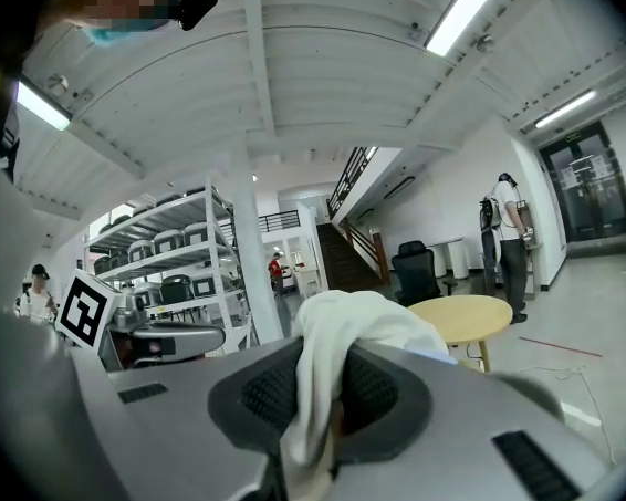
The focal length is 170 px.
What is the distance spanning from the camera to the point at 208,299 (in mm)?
1124

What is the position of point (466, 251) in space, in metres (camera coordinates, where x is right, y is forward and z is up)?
(2.953, 2.488, 0.004)

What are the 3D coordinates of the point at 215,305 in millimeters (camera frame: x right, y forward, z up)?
(-1368, 2083, -754)

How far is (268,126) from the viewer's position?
1.634m

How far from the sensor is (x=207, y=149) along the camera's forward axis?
1779mm

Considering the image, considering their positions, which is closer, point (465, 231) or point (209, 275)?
point (209, 275)

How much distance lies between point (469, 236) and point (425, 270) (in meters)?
1.825

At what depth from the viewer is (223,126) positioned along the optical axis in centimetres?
161.5

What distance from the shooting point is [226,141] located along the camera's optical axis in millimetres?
1788

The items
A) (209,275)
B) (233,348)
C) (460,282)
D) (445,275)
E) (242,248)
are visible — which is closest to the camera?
(233,348)

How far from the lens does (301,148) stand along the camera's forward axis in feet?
6.576

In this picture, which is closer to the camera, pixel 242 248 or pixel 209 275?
pixel 209 275

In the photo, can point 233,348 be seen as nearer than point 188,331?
No

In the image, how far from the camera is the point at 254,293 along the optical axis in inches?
62.93

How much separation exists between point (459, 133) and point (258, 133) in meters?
3.288

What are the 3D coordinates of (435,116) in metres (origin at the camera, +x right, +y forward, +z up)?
(1.581, 1.539, 1.812)

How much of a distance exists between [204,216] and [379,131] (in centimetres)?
250.5

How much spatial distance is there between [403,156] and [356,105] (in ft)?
4.356

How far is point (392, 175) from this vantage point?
3563 millimetres

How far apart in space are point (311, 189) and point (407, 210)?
522.2 centimetres

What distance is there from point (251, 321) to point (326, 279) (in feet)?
7.309

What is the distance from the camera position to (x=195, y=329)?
0.162 m

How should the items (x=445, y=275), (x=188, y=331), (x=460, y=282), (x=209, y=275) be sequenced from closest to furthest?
(x=188, y=331)
(x=209, y=275)
(x=460, y=282)
(x=445, y=275)
